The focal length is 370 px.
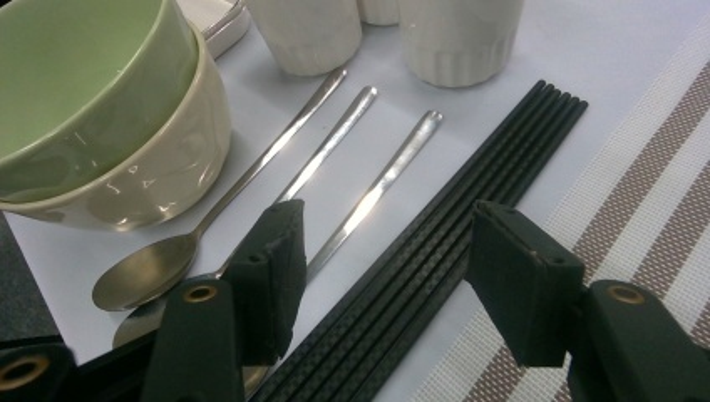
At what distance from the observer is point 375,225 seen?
17.6 cm

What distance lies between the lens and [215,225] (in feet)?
0.644

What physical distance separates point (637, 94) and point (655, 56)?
0.029 meters

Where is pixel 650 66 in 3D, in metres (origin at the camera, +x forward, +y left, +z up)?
(0.187, -0.153, 0.070)

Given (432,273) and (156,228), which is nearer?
(432,273)

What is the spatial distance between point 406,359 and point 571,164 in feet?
0.383

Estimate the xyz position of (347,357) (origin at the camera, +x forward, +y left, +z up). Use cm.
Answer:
(14.7, 0.3, -6.3)

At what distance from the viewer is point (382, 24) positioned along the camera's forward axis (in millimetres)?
240

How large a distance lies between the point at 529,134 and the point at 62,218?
0.214 meters

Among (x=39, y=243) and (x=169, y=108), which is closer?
(x=169, y=108)

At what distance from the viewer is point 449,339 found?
145 mm

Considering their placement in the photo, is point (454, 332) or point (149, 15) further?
point (149, 15)

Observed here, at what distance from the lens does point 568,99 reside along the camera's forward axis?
0.186 m

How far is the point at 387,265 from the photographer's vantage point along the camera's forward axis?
0.163 m

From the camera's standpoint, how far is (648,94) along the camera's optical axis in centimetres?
17.9

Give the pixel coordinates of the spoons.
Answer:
(325, 149)

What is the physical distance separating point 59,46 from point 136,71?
105 millimetres

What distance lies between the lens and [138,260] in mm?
186
